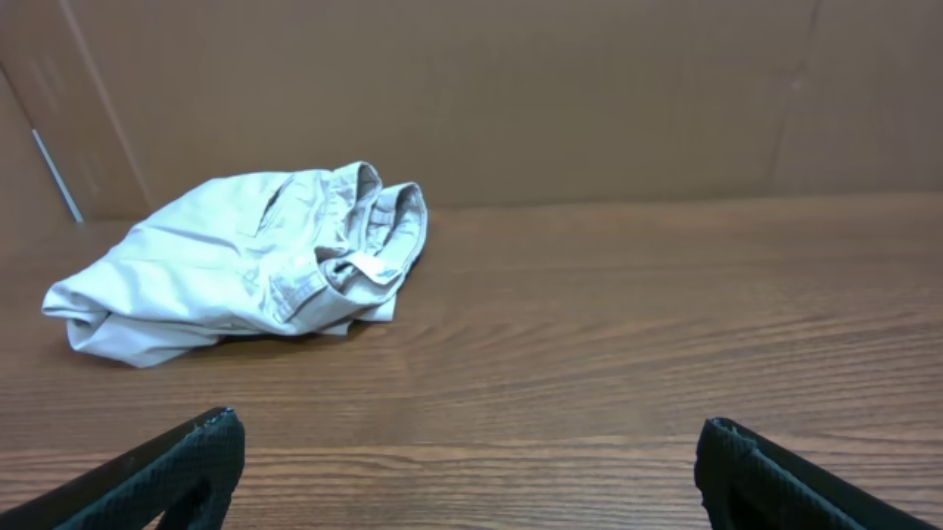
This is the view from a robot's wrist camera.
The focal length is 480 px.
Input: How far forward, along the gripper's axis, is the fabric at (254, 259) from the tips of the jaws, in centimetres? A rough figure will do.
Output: 31 cm
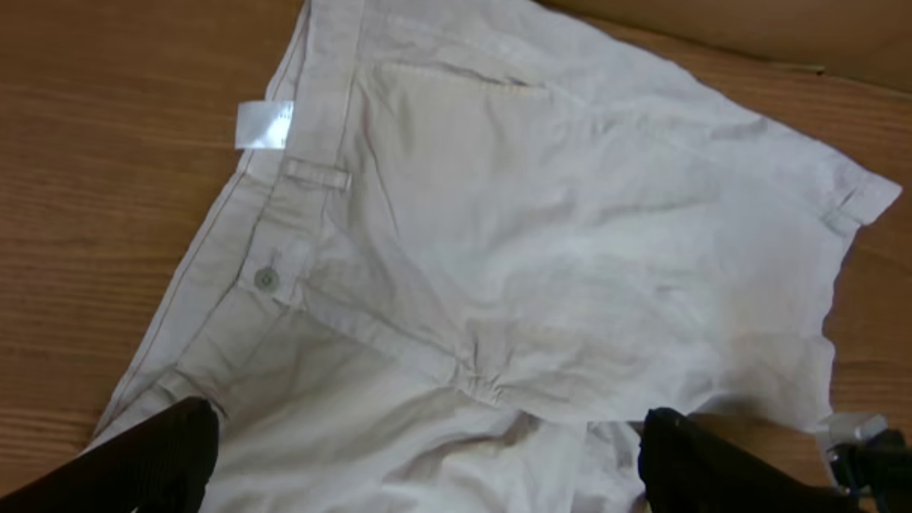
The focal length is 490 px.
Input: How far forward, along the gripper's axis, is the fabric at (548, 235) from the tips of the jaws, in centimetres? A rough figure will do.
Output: 30 cm
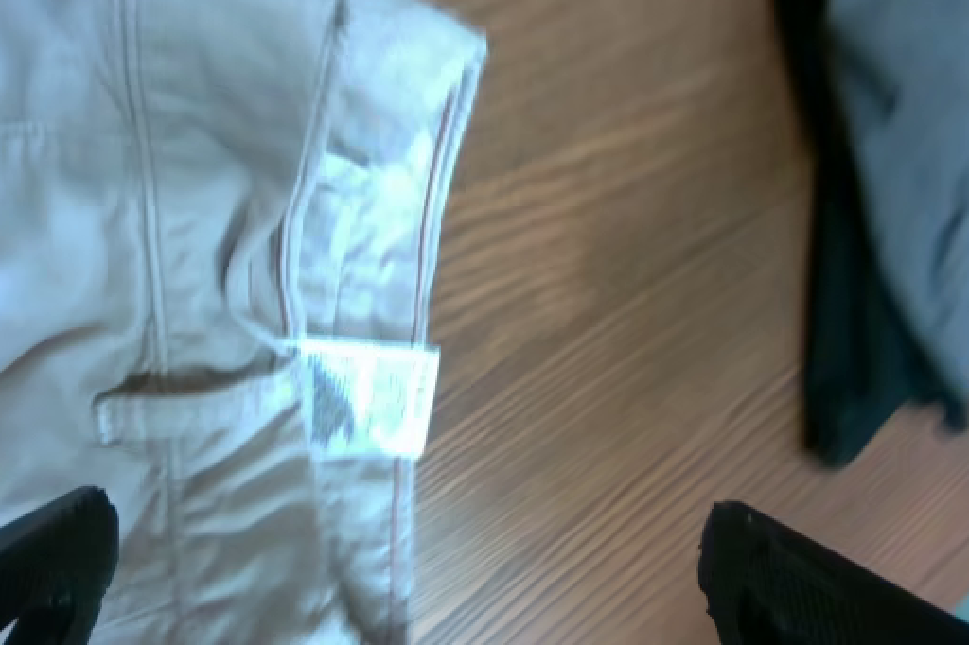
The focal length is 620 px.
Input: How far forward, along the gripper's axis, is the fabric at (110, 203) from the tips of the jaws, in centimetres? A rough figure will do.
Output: 12 cm
